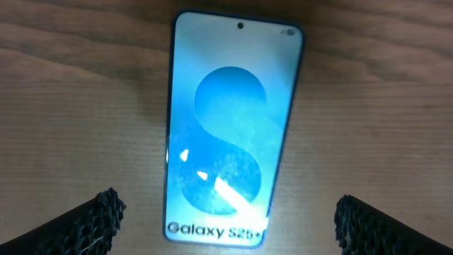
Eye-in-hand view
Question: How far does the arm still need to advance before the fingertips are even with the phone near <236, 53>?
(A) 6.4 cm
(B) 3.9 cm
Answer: A

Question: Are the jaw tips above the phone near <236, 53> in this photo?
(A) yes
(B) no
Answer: B

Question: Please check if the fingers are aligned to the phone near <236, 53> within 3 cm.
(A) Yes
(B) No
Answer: B

